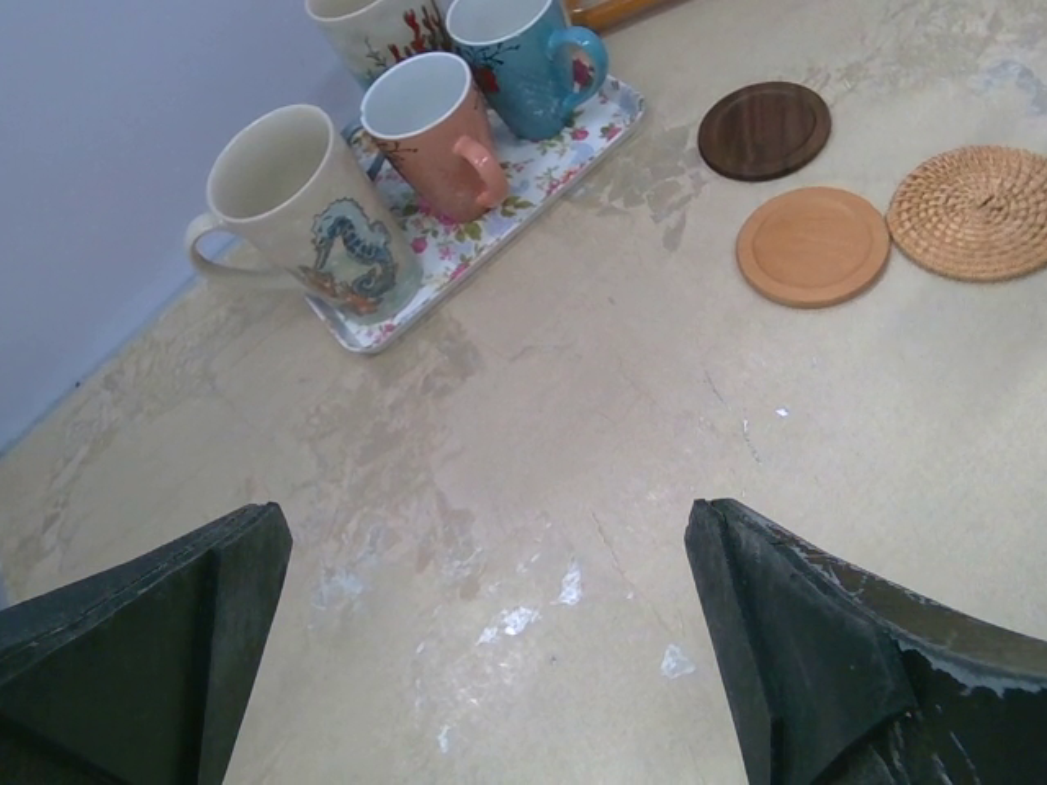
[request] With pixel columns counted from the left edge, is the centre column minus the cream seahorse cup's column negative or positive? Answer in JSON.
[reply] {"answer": "positive"}
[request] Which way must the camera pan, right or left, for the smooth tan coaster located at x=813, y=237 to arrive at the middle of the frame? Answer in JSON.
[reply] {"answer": "right"}
